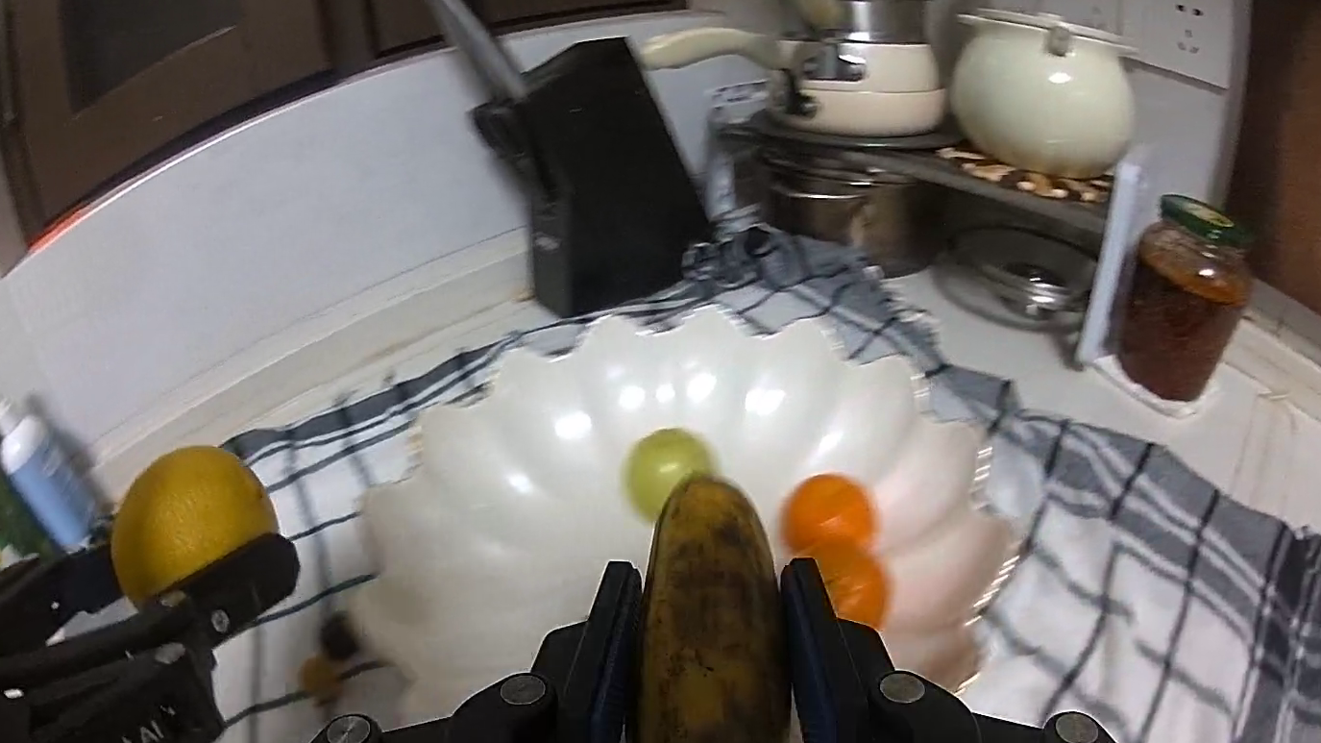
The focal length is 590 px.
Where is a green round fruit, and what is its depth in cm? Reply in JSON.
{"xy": [665, 456], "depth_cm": 28.6}
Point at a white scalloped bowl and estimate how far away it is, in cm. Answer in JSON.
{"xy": [500, 533], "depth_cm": 29.6}
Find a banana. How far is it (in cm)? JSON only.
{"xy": [708, 725], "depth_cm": 8.6}
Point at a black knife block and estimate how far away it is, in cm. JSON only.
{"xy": [617, 212], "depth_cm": 46.0}
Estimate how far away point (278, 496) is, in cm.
34.4
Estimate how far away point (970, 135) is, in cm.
42.2
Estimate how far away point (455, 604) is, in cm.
24.9
